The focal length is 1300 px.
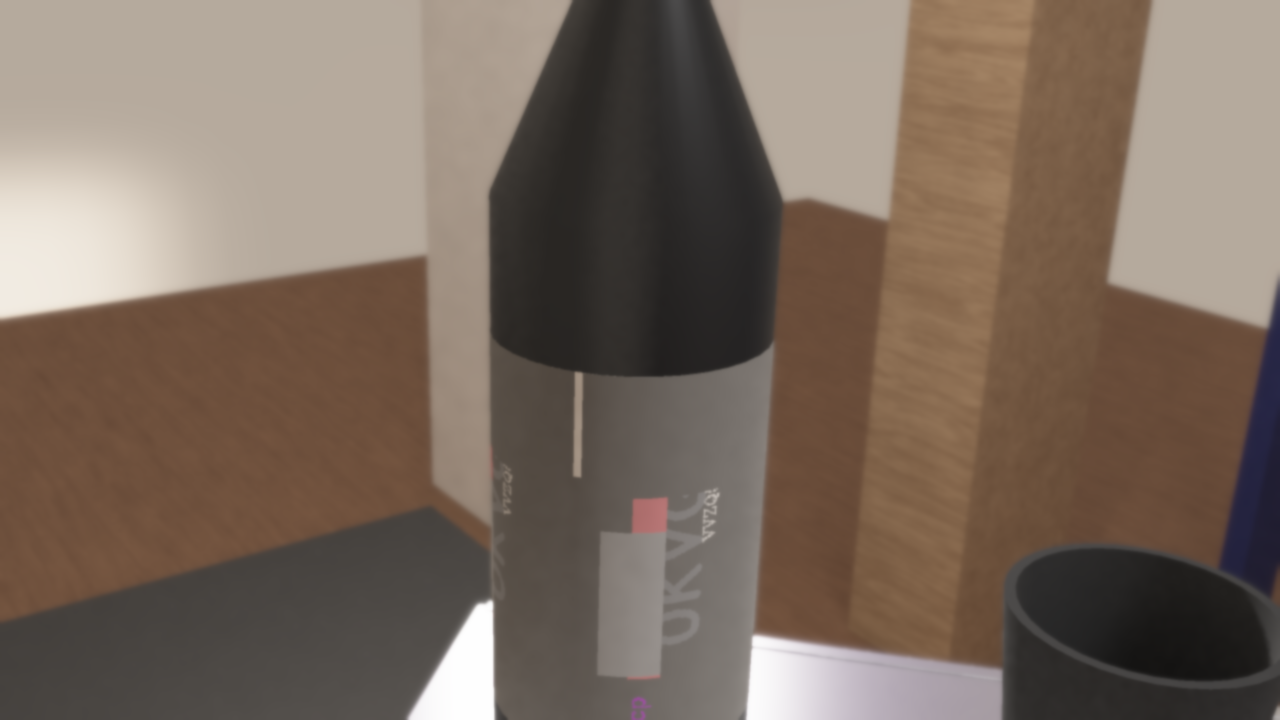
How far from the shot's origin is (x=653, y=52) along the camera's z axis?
0.990 feet

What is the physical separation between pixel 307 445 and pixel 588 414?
11.008ft

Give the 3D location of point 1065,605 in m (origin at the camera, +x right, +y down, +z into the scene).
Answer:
(0.117, 0.068, 0.358)

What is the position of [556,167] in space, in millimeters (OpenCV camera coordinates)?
(-20, -45, 305)

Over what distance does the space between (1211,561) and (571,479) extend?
3.107m

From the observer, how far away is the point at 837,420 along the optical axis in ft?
12.565

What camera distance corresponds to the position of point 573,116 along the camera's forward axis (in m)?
0.305

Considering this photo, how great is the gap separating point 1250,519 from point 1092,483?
0.733m

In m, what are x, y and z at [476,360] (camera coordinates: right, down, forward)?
(-0.381, 0.001, 3.022)

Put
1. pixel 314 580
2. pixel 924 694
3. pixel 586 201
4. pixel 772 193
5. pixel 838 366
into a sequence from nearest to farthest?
pixel 586 201
pixel 772 193
pixel 924 694
pixel 314 580
pixel 838 366

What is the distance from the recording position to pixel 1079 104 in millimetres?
2244

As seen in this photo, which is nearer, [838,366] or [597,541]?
[597,541]

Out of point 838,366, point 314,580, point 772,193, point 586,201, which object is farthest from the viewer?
point 838,366

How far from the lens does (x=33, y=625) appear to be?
1.125m

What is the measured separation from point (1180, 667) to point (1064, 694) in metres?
0.065

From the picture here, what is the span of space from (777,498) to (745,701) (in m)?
2.980

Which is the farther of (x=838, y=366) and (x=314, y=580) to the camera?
(x=838, y=366)

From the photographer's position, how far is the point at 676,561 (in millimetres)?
331

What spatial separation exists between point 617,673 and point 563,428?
0.227 ft

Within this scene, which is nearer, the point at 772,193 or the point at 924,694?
the point at 772,193

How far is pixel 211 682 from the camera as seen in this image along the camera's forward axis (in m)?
1.053

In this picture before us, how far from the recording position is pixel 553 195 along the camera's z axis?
305 millimetres

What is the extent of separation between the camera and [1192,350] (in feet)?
14.889
